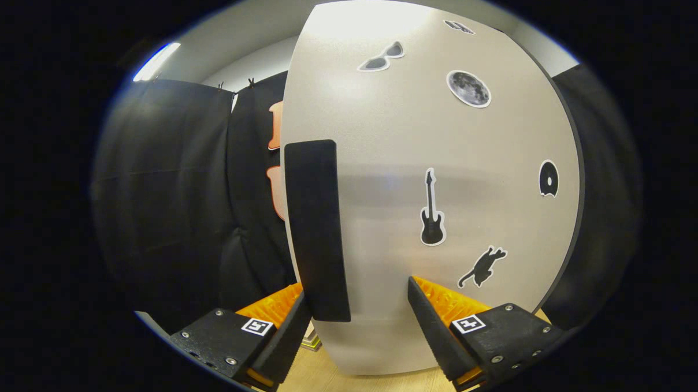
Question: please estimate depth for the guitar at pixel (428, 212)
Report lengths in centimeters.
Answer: 13.5cm.

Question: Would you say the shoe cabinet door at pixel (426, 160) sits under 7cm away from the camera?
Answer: No.

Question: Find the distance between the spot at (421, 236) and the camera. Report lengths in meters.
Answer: 0.137m.

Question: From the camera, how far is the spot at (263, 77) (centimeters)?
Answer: 84.2cm.

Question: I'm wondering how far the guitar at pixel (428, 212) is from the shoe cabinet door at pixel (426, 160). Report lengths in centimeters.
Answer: 4.5cm.

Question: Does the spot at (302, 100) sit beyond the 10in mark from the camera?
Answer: No.

